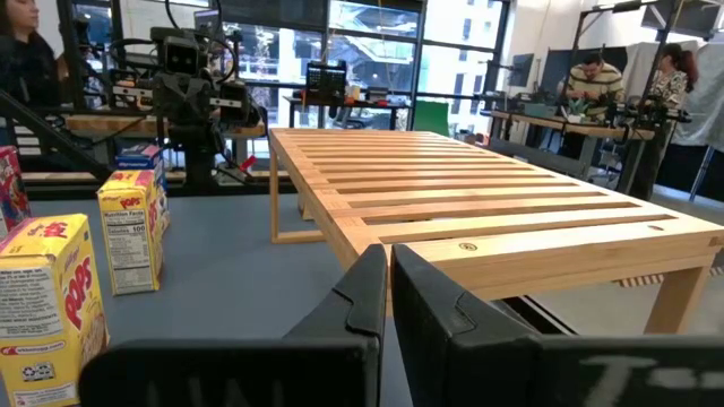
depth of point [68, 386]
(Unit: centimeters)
about 19.9 cm
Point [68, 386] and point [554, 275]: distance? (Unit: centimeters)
about 26.3 cm
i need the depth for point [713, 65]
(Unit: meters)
about 2.350 m
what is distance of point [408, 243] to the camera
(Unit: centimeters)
about 16.2 cm
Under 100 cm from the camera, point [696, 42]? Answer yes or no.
no
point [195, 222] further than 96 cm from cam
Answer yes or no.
no
